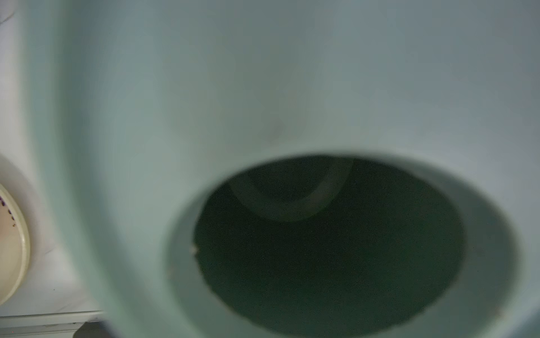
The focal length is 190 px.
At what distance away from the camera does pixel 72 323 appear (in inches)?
8.16

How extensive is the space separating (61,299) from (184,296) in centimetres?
26.5

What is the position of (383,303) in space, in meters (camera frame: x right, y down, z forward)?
(0.041, 0.048, 0.071)

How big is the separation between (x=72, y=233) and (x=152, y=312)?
2.8 cm

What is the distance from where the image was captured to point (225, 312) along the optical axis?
0.217ft

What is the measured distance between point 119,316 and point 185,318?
0.016m

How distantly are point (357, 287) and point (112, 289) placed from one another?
0.301ft

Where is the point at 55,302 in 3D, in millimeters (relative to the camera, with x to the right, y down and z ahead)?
(-234, 134, 201)

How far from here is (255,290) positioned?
0.293 ft

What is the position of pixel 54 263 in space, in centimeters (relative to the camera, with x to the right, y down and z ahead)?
(-22.7, 9.1, 19.4)

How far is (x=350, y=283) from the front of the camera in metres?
0.093

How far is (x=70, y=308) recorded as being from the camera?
20.4cm

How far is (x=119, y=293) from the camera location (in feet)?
0.161

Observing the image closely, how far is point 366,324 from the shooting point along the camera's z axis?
0.226 ft

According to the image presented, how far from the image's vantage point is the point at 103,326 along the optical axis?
0.207 m

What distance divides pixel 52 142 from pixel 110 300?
4.0 centimetres

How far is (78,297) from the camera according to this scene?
202mm
